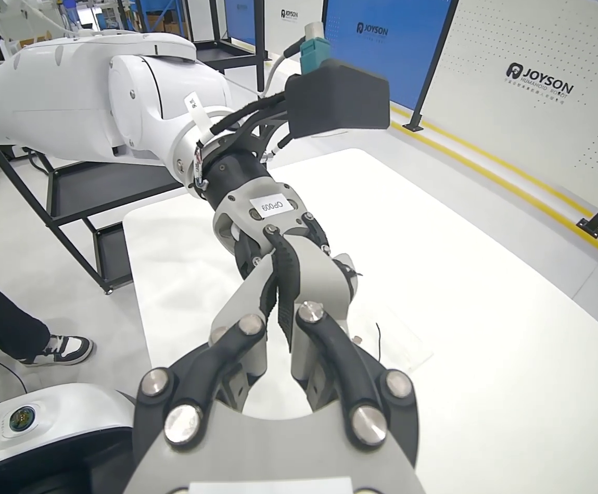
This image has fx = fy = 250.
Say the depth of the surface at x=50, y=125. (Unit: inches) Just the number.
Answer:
8.2
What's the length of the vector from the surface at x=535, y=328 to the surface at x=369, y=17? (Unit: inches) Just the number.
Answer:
84.2
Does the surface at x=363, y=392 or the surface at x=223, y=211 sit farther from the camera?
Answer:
surface at x=223, y=211
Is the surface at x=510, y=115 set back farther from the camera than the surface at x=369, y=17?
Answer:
No
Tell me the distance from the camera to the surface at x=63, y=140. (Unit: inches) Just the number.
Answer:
8.6
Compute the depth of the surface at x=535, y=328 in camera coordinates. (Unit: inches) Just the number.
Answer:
14.2
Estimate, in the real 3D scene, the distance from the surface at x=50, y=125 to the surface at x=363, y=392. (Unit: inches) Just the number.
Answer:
12.6
